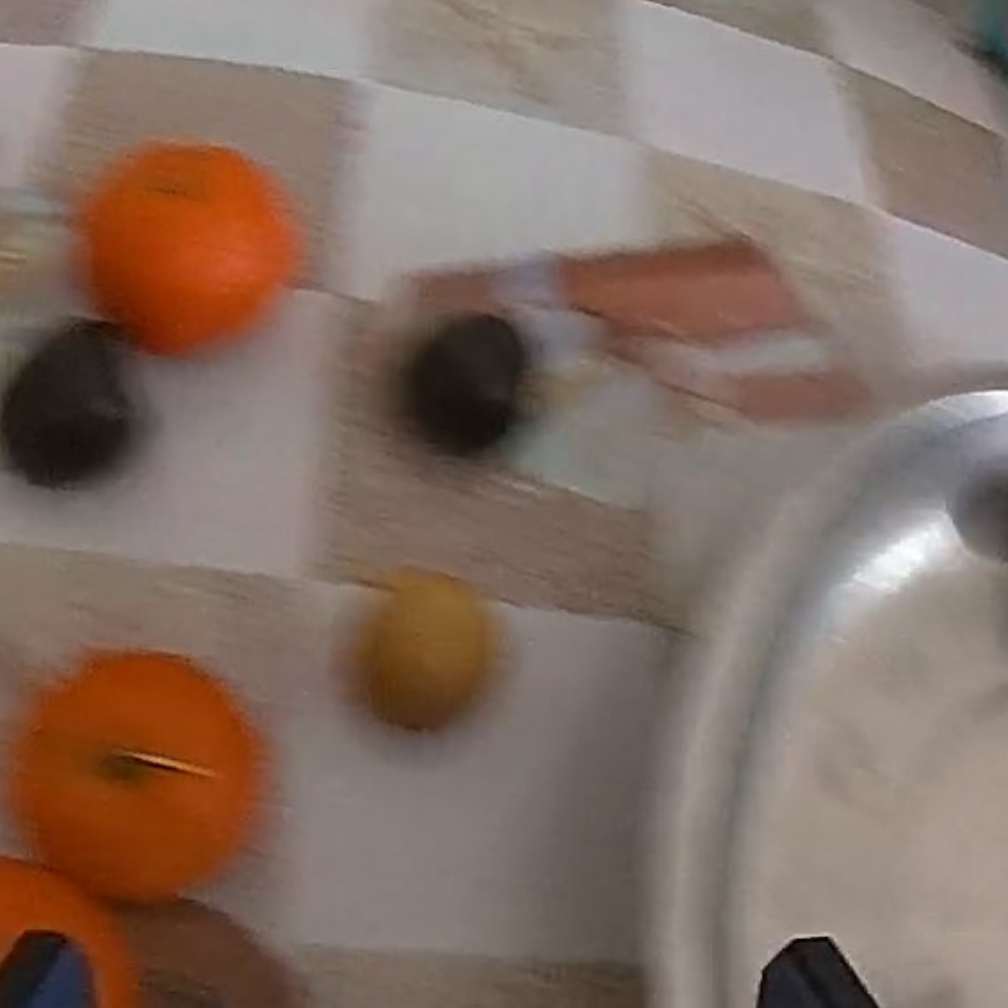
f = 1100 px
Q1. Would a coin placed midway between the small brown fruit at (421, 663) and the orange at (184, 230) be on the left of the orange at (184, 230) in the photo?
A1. no

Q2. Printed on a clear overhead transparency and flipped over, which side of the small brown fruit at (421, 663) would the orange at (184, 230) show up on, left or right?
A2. right

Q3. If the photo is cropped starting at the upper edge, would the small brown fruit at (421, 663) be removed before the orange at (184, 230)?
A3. no

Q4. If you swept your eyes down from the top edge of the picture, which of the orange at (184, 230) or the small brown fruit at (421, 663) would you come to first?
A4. the orange

